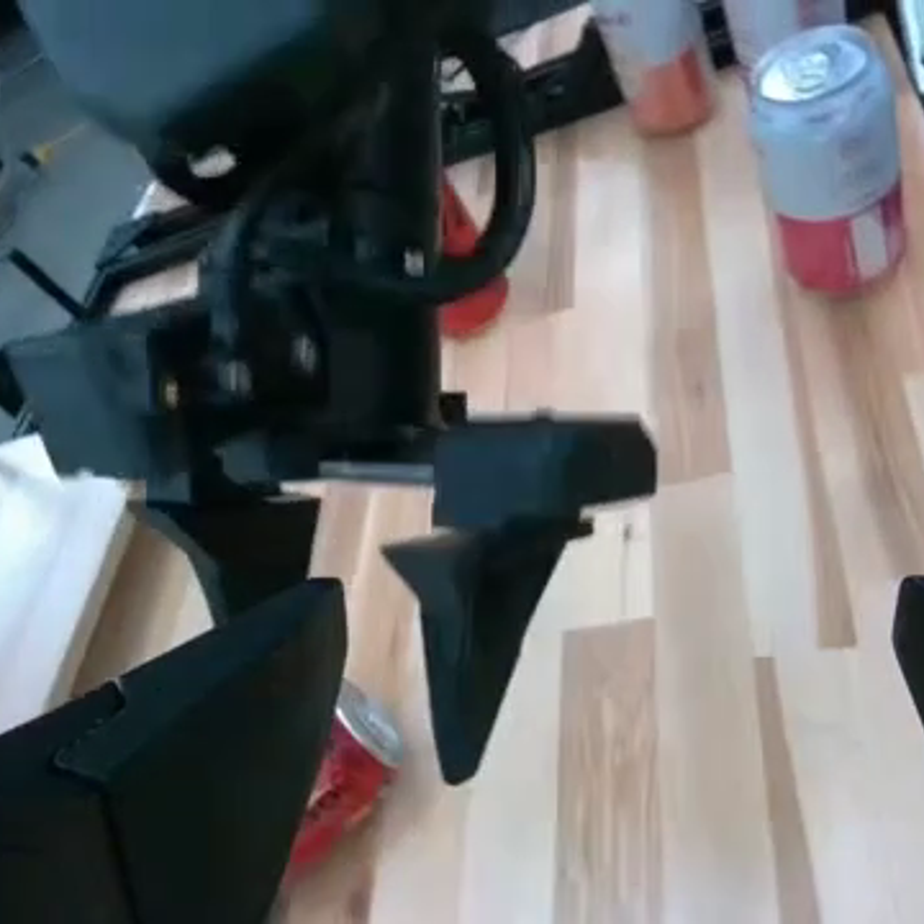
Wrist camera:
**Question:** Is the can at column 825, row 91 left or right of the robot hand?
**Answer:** right

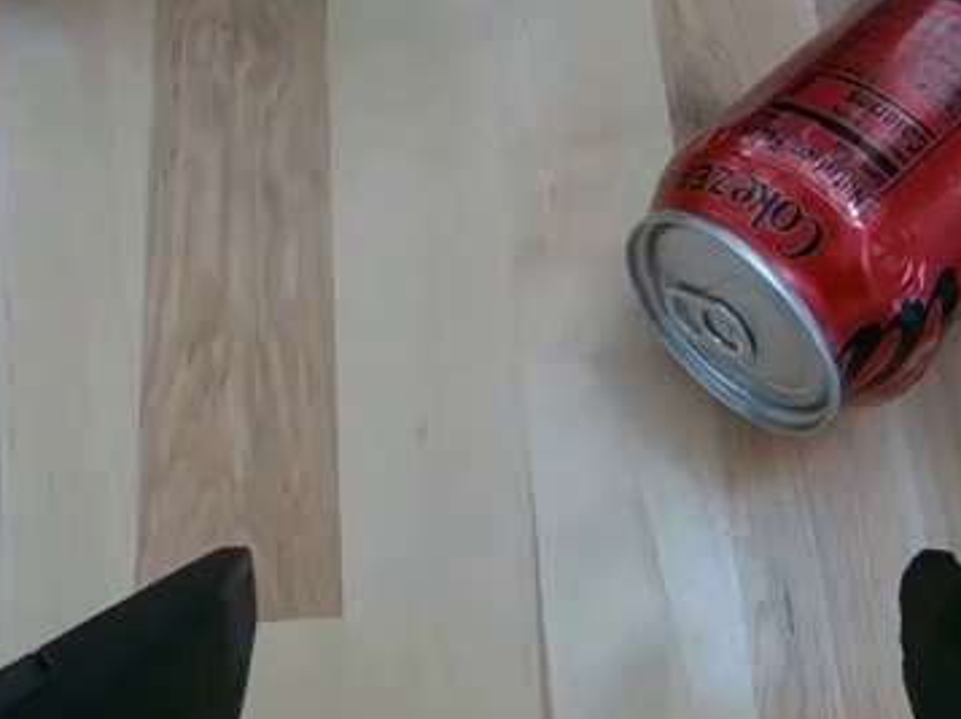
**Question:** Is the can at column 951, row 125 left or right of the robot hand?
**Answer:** right

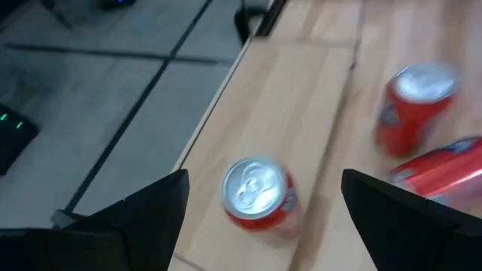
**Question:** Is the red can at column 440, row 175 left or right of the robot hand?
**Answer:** right

